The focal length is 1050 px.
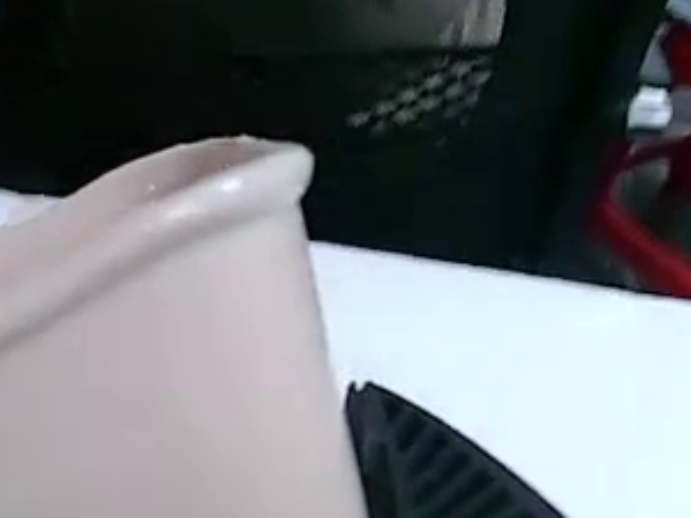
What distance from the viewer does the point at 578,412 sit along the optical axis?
0.393 m

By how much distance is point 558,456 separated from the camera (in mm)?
378

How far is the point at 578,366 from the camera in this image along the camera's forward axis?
0.411 m

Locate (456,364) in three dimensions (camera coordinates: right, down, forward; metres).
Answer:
(0.042, 0.040, 0.404)

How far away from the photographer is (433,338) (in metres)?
0.413

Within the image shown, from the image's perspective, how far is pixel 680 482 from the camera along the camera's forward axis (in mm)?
376

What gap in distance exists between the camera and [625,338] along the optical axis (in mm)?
424

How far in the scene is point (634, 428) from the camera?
39.1 cm

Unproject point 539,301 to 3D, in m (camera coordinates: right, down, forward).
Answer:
(0.080, 0.018, 0.434)

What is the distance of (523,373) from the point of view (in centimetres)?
40.5

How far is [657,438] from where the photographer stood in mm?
389

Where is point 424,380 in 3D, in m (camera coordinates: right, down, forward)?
(0.029, 0.046, 0.397)
